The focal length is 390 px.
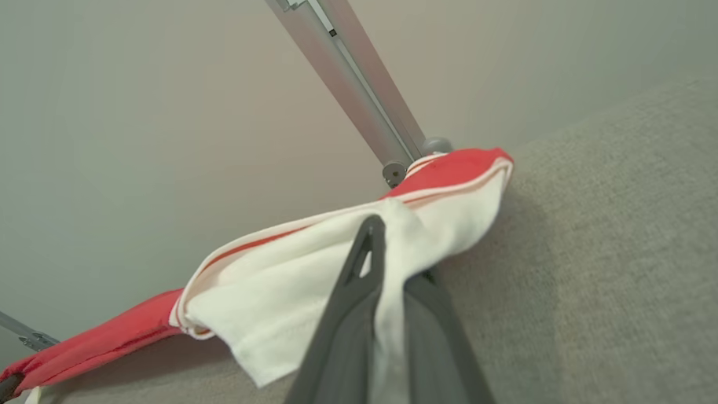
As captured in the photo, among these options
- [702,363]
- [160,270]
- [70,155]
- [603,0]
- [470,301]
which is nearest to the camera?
[702,363]

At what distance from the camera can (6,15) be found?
437 mm

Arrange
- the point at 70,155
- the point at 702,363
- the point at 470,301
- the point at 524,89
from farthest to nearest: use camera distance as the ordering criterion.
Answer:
1. the point at 70,155
2. the point at 524,89
3. the point at 470,301
4. the point at 702,363

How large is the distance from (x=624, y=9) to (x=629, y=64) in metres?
0.066

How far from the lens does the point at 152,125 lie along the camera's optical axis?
0.524 m

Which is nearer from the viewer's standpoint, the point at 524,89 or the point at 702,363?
the point at 702,363

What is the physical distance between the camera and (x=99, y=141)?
1.792 ft

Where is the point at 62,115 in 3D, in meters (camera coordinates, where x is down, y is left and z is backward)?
(-0.116, 0.400, -0.522)

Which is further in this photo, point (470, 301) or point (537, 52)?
point (537, 52)

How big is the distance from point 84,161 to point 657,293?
0.677 meters

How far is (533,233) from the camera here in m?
0.194

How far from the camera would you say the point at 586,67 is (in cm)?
43.1

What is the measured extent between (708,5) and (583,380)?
0.469 meters

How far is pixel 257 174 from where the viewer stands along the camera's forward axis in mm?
563

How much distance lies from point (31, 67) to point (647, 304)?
2.148 ft

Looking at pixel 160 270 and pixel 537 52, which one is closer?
pixel 537 52

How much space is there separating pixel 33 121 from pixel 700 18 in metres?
0.834

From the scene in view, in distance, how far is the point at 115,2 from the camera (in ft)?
1.394

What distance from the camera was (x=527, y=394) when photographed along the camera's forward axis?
0.137m

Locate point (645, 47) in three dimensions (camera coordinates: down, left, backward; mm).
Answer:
(-175, -324, -410)

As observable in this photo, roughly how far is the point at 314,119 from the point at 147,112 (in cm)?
22.2

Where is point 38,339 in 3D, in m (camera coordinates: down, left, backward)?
(0.314, 0.734, -0.886)

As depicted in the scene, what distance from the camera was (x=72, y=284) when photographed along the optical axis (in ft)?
2.479
